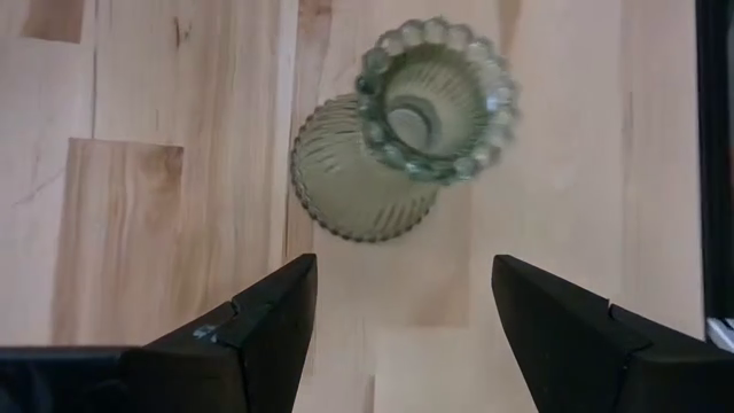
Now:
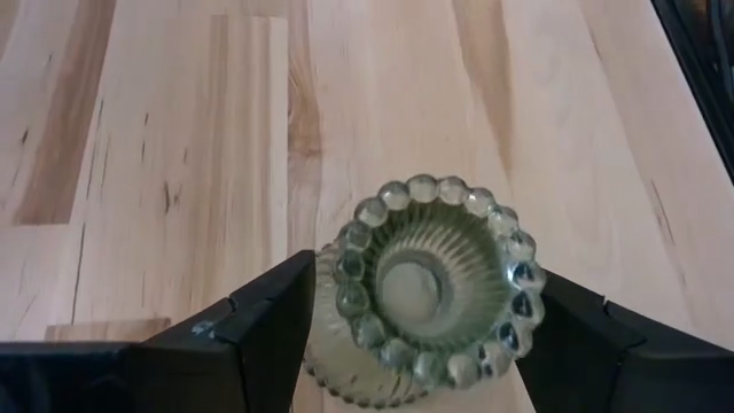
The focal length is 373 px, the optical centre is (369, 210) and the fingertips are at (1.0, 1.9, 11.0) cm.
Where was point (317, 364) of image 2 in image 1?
[310, 197]
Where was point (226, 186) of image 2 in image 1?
[235, 30]
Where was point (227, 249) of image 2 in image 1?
[235, 91]
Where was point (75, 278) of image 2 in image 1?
[91, 96]
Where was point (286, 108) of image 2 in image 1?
out of view
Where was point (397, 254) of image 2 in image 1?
[399, 97]
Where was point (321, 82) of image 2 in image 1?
out of view
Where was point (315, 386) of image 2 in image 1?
[308, 218]
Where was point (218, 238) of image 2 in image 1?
[227, 80]
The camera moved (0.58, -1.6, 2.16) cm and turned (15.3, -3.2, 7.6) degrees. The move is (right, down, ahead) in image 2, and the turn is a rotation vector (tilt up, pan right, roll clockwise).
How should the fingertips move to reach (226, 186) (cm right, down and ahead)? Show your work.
Same point in image 1: (235, 30)
Lens distortion: small
Without the rotation = (235, 30) rotated by (-15.3, 3.2, -7.6) degrees = (253, 159)
Shift in x = 253 − 226 = 27 px
Pixels from centre = 253 − 369 = -116 px
Depth = (focal length × move right − pixels from centre × move ahead) / shift = (373 × 0.58 − (-116) × 2.16) / 27 = (216.34 − (-250.56)) / 27 = 466.9 / 27 = 17.3 cm
Right of the camera = (x − centre x) × depth / focal length = (226 − 369) × 17.3 / 373 = -6.6 cm
Down from the camera = (y − centre y) × depth / focal length = (186 − 210) × 17.3 / 373 = -1.1 cm
From the fingertips = (right, down, depth) − fingertips = (-6.6, -1.1, 17.3) − (1.0, 1.9, 11.0) = (-7.6, -3.0, 6.3) cm
If I closed now, would that point be between the fingertips? no
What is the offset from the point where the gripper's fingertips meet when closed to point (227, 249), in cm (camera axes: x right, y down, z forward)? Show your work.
Same point in image 1: (235, 91)
Lens distortion: small
Without the rotation = (235, 91) rotated by (-15.3, 3.2, -7.6) degrees = (256, 211)
Shift in y = 211 − 249 = -38 px
Pixels from centre = 211 − 210 = 1 px
Depth = (focal length × move down − pixels from centre × move ahead) / shift = (373 × (-1.6) − 1 × 2.16) / (-38) = (-596.8 − 2.16) / (-38) = -598.96 / (-38) = 15.8 cm
Right of the camera = (x − centre x) × depth / focal length = (227 − 369) × 15.8 / 373 = -6.0 cm
Down from the camera = (y − centre y) × depth / focal length = (249 − 210) × 15.8 / 373 = 1.7 cm
From the fingertips = (right, down, depth) − fingertips = (-6.0, 1.7, 15.8) − (1.0, 1.9, 11.0) = (-7.0, -0.2, 4.8) cm
If I closed now, would that point be between the fingertips? no
